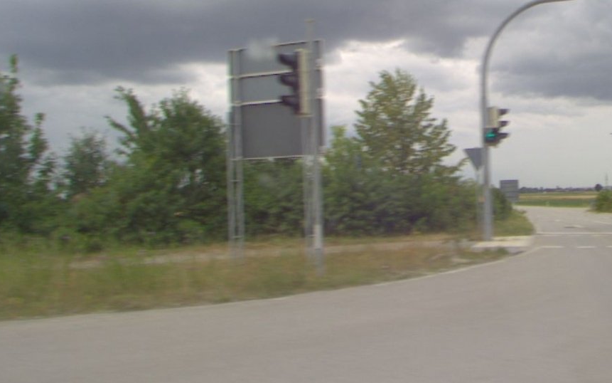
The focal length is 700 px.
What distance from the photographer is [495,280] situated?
32.3 feet

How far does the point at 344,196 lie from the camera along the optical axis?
20.8 meters

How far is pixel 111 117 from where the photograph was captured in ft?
77.4

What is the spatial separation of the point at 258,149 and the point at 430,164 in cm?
1132

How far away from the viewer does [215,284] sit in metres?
10.3

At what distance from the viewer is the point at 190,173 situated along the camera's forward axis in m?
20.5

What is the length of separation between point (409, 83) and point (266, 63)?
1138 cm

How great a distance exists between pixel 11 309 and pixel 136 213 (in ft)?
38.8

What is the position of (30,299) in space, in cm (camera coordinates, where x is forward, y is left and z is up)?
(974, 346, -133)

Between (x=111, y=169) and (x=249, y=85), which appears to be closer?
(x=249, y=85)

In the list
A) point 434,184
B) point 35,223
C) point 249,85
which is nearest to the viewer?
point 249,85

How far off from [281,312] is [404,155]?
53.7 feet

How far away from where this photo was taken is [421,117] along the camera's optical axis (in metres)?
23.8

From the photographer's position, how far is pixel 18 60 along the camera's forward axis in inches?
842

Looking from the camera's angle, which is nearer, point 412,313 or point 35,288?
point 412,313

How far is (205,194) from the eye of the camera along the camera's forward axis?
21759mm

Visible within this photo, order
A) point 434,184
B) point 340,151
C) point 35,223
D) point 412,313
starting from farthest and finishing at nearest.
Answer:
point 434,184 > point 340,151 > point 35,223 > point 412,313

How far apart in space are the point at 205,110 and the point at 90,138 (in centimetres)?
328

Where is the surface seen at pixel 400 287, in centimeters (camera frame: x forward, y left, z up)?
(945, -130, -126)

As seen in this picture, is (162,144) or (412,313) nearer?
(412,313)

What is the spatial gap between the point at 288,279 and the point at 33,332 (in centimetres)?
341

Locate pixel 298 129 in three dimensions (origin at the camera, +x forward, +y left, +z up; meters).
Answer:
(12.96, 0.10, 1.08)

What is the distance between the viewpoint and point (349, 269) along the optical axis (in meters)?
10.5
